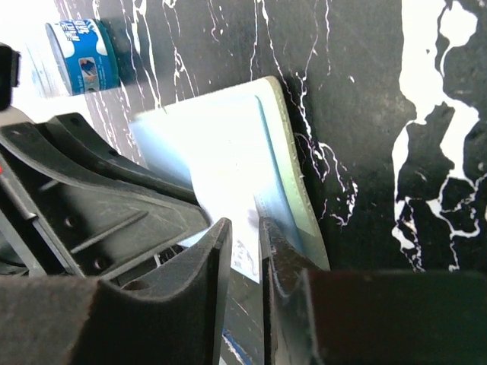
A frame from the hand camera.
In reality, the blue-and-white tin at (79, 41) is 1.8 inches wide.
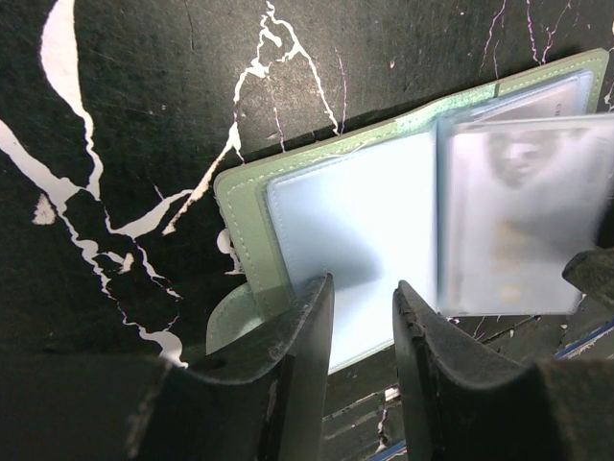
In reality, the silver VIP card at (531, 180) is 2.3 inches wide.
